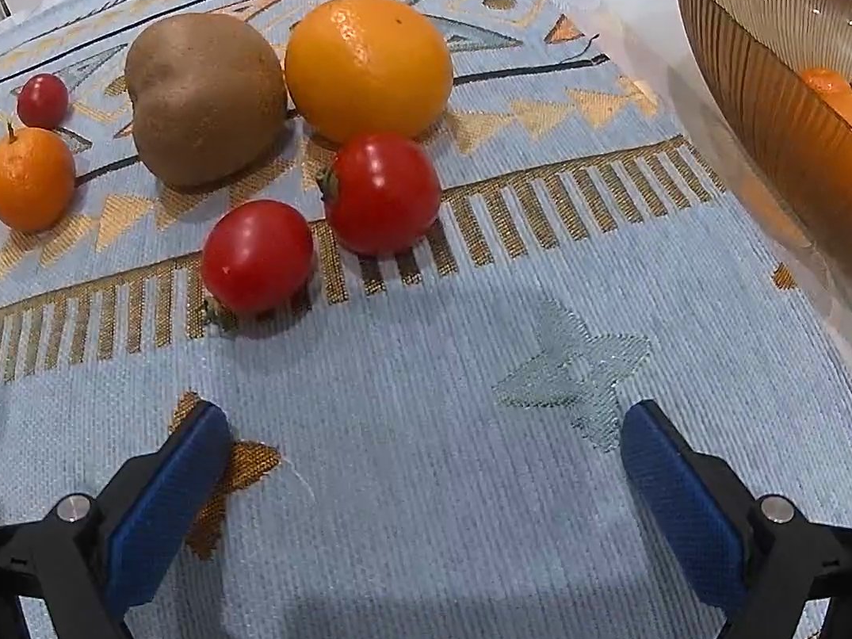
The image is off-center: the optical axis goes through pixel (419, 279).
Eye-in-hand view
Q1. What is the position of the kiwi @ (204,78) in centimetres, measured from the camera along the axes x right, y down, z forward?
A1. -6.5, -5.8, 12.9

